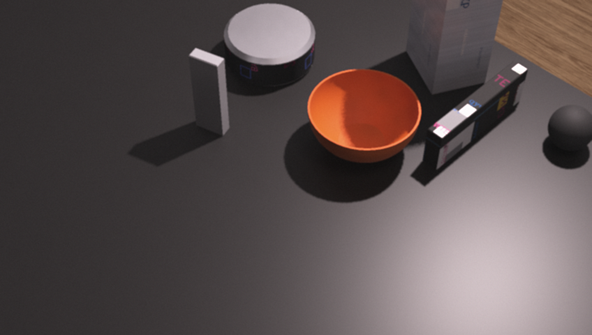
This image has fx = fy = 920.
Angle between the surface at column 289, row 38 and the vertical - 90°
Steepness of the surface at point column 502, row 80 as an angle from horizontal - 0°
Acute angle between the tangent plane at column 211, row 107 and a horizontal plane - 90°
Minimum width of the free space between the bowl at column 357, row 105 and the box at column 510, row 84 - 8 millimetres
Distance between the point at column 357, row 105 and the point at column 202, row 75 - 145 millimetres
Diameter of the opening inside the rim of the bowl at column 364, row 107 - 92 millimetres
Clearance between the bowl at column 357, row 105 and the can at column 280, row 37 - 46 millimetres
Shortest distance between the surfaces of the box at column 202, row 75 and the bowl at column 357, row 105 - 70 millimetres
